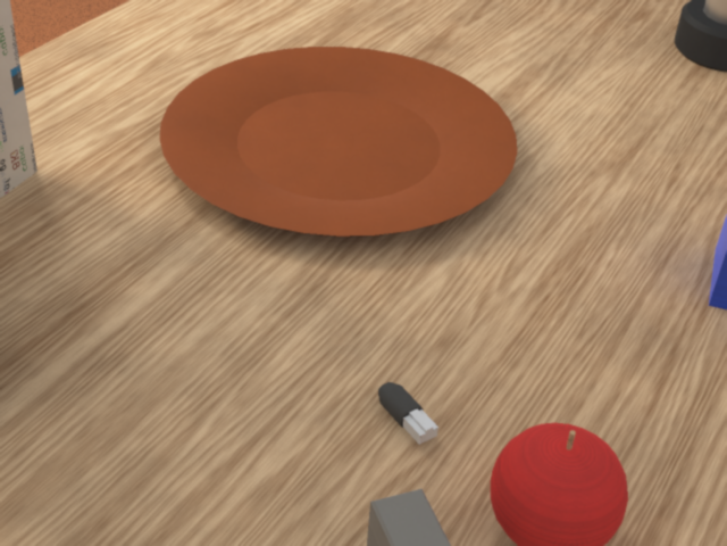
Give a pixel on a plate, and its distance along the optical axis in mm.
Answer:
[337,141], 785 mm

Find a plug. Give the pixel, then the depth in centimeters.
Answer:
[407,412], 56.7 centimeters

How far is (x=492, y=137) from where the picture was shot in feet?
2.572

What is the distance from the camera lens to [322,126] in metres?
0.799

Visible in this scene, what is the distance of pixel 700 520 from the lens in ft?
1.760

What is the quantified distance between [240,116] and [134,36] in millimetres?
163

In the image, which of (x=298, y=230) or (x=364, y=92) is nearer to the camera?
(x=298, y=230)

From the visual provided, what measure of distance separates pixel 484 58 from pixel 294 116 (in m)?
0.190

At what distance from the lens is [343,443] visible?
1.850 ft

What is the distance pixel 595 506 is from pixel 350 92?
0.450m

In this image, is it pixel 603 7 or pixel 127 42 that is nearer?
pixel 127 42

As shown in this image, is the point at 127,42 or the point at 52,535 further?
the point at 127,42

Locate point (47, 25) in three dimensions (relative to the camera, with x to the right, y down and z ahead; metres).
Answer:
(-0.702, -0.548, 2.412)

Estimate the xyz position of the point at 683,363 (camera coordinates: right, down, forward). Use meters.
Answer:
(0.184, 0.052, 0.625)

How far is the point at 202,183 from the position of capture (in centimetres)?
71.7

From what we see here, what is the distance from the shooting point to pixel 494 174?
743mm

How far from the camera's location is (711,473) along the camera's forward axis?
0.561 meters

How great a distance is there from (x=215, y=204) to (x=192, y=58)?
0.227 metres

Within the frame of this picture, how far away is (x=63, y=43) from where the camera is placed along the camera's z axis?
0.887m
